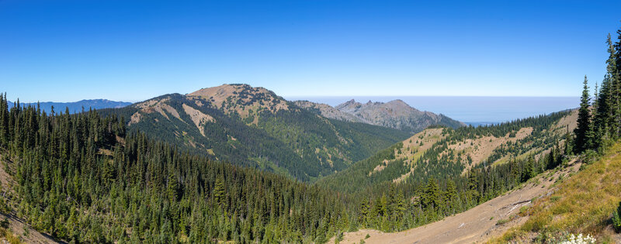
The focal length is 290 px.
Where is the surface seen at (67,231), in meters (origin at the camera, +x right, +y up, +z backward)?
(-59.87, -27.01, -71.00)

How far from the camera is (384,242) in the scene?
68875 mm

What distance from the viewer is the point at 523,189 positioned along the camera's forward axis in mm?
58094

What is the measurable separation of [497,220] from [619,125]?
42.6 meters

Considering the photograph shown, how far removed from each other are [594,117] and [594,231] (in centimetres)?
6777

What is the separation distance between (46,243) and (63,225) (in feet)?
60.6

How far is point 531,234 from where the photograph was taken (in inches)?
947

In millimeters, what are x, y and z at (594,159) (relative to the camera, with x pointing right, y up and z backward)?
(45395, -6069, -45906)

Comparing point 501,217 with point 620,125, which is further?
point 620,125

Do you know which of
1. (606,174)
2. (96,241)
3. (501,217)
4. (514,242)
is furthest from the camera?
(96,241)

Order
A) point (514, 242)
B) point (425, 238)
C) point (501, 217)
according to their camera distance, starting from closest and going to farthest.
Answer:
point (514, 242)
point (501, 217)
point (425, 238)

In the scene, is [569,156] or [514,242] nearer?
[514,242]

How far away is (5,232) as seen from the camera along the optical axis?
3984cm

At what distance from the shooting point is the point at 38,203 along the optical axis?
7488 centimetres

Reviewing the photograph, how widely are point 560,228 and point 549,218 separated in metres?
5.22

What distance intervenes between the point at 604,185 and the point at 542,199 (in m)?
8.32

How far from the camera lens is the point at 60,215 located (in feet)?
244

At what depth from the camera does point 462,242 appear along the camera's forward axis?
38.2 metres

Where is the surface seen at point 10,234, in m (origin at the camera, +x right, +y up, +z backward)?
(-42.04, -15.77, -40.31)

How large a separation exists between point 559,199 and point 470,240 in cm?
1094

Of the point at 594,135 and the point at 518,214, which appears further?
the point at 594,135

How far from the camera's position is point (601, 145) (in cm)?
5362

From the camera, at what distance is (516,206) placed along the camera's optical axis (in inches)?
1732
